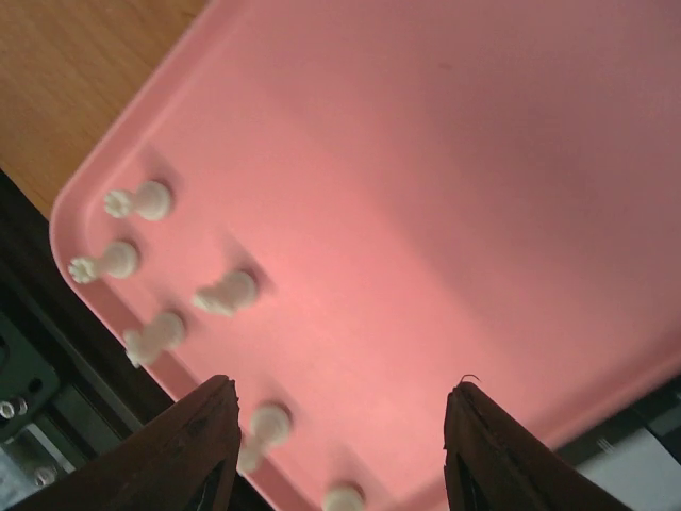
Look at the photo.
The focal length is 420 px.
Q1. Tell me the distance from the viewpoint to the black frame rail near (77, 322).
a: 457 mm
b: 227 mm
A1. b

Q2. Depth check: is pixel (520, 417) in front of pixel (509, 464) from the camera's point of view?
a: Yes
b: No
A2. b

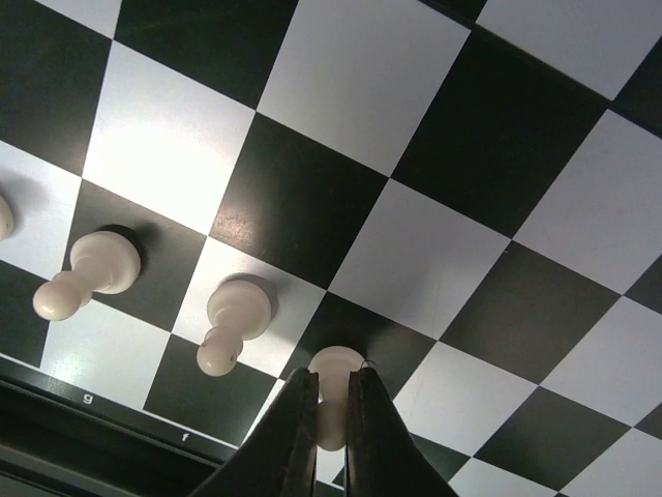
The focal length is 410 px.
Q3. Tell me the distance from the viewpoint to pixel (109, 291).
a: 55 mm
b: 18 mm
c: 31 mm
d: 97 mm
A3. d

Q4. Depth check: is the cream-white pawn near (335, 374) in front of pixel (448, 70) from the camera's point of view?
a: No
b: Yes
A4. a

